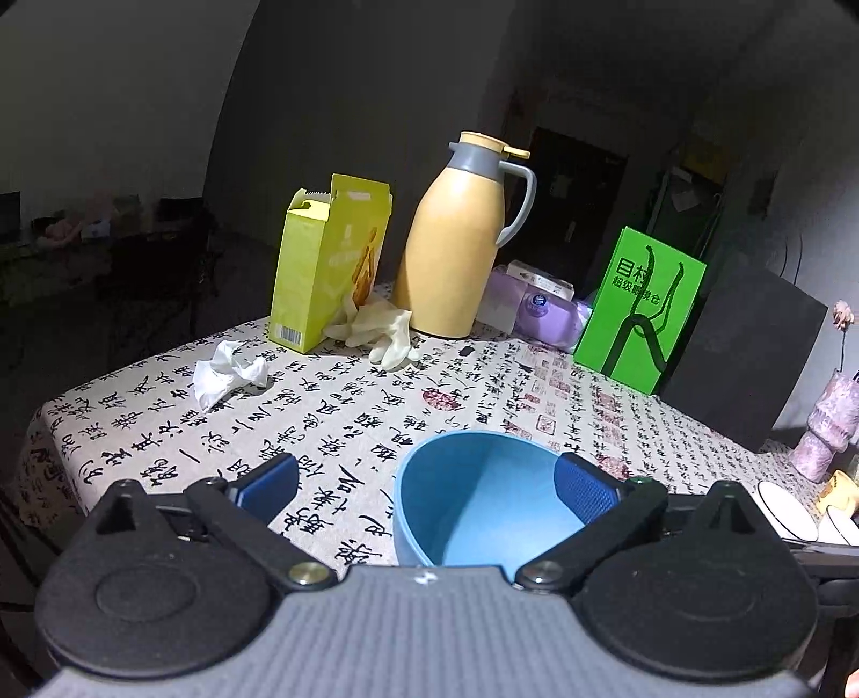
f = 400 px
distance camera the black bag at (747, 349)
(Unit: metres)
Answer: It's 0.583 m away.
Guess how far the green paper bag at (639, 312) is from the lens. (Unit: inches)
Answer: Looks like 26.2 in.
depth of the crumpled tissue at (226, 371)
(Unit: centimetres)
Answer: 33.6 cm, roughly.
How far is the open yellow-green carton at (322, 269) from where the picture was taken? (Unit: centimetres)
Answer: It's roughly 41.7 cm from the lens.
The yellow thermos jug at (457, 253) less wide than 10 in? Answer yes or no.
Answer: Yes.
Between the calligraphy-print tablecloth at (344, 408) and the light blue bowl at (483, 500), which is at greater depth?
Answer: The calligraphy-print tablecloth is farther.
